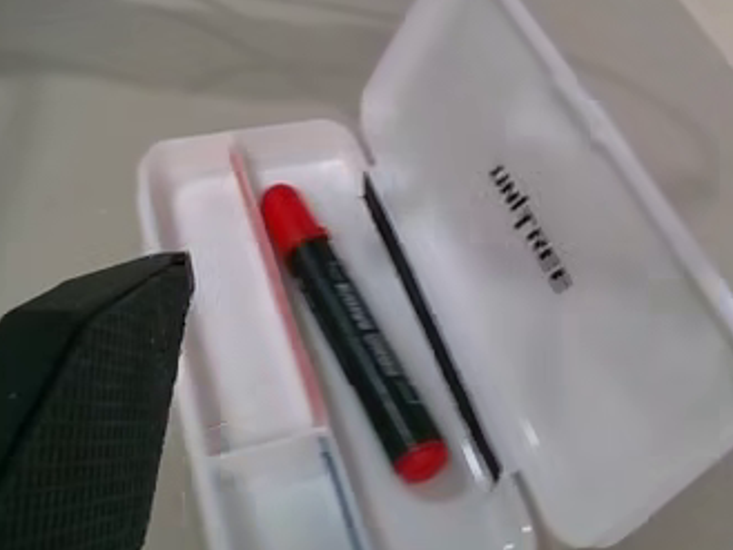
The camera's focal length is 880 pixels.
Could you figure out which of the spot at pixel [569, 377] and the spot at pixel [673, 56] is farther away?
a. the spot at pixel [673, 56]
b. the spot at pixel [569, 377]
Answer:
a
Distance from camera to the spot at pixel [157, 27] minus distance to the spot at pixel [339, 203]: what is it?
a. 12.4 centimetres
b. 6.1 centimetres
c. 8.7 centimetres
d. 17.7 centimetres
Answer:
b
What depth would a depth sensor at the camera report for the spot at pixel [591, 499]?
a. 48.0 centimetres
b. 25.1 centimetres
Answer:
b
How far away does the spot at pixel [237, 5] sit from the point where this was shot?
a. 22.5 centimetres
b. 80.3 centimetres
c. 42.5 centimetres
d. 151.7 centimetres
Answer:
c
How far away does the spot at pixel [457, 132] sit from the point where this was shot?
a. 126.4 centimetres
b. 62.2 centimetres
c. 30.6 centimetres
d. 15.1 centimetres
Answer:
c
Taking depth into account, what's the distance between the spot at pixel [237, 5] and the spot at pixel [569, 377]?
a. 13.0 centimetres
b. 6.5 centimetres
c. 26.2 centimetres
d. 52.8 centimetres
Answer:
c
